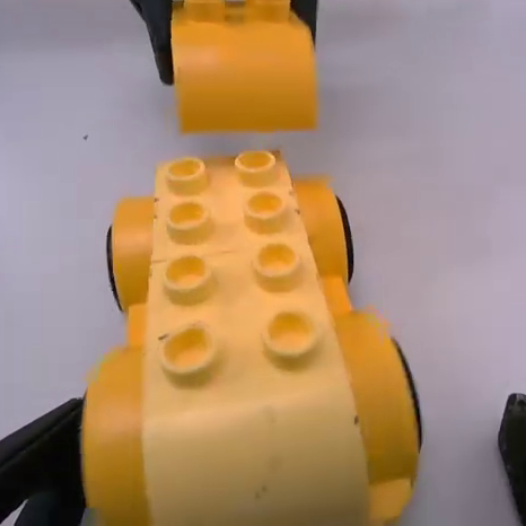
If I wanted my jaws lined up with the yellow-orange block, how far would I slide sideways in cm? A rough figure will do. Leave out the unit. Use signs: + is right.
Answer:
-1
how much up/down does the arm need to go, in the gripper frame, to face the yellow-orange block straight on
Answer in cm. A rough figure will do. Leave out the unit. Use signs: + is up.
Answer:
7
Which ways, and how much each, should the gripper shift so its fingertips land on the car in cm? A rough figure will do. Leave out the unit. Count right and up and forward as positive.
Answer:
(-1, 3, 0)
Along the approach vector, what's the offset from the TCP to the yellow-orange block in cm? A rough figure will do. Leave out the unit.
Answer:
4
